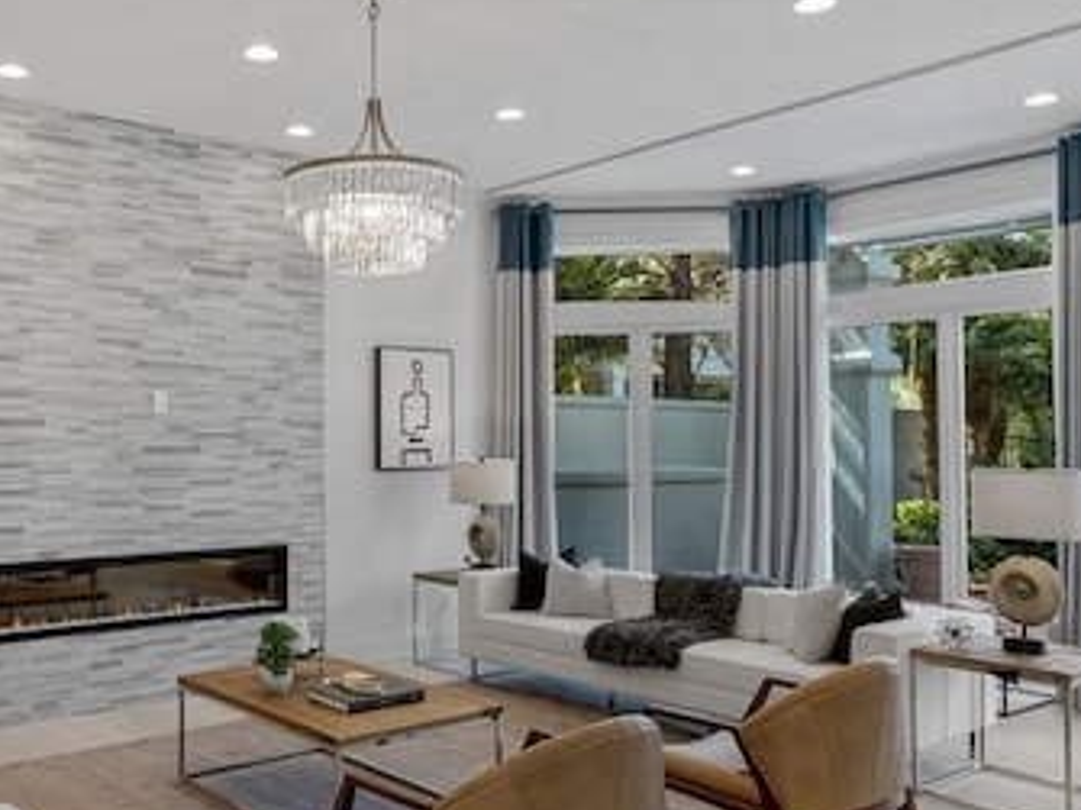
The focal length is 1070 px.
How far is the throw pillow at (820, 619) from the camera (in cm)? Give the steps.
Endpoints: (830, 584), (806, 663)
Actual size ~ 36.7 cm
Size in the image = sqrt((830 - 806)**2 + (663 - 584)**2) = 83 px
Distance = focal length * actual size / size in the image = 1070 * 36.7 / 83 = 473.1 cm
